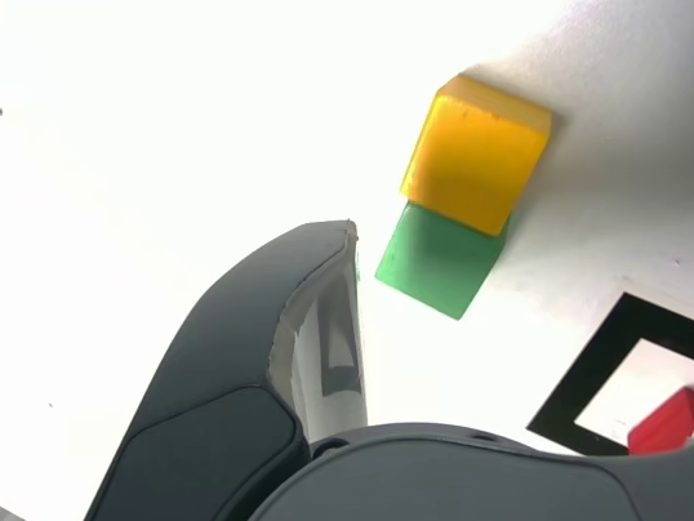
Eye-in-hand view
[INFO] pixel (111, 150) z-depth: 0.283 m.
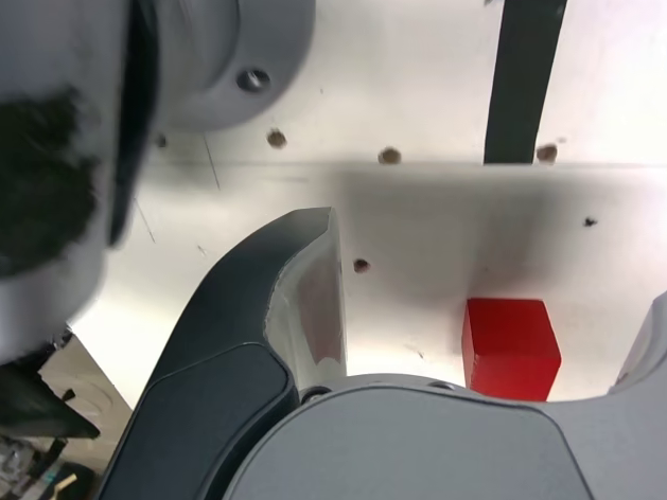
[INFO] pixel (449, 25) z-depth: 0.146 m.
